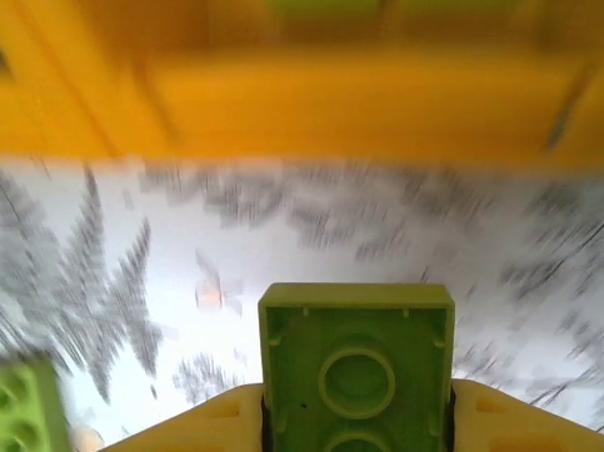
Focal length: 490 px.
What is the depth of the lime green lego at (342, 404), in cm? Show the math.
True size ≈ 3.0 cm
Endpoints: (265, 404), (447, 404)
Size in pixels = 447 − 265 = 182 px
Distance = focal length × true size ÷ size in pixels = 490 × 3.0 ÷ 182 = 8.1 cm
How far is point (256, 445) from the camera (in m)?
0.075
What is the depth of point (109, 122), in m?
0.112
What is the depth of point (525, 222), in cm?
14.4
